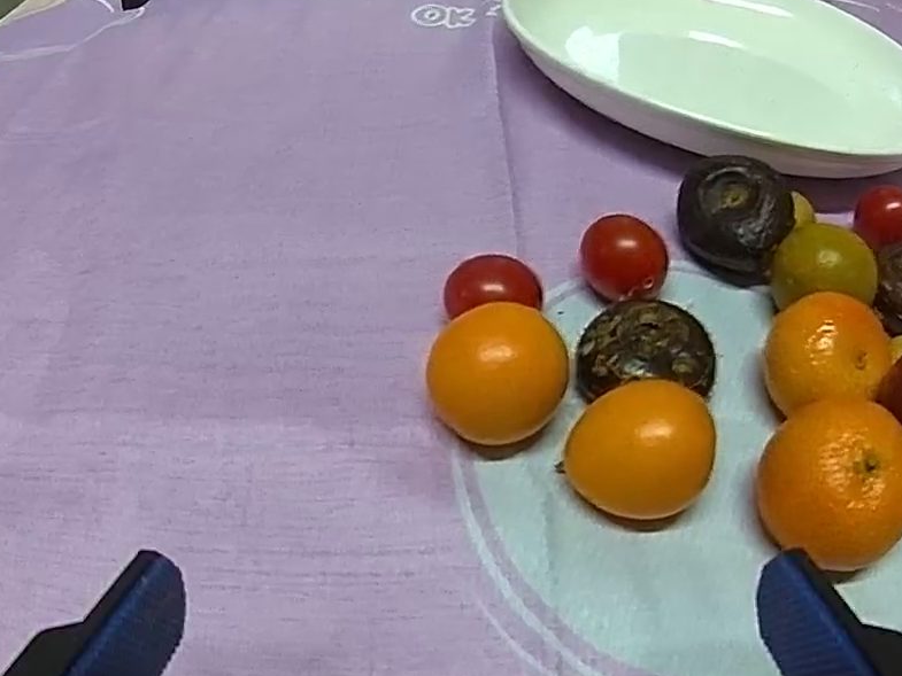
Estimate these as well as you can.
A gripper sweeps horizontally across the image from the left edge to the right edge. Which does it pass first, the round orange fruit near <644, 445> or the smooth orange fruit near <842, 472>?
the round orange fruit
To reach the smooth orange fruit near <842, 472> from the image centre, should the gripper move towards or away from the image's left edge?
away from
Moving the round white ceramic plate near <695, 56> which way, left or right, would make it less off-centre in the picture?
left
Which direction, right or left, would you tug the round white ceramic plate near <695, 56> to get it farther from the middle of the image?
right
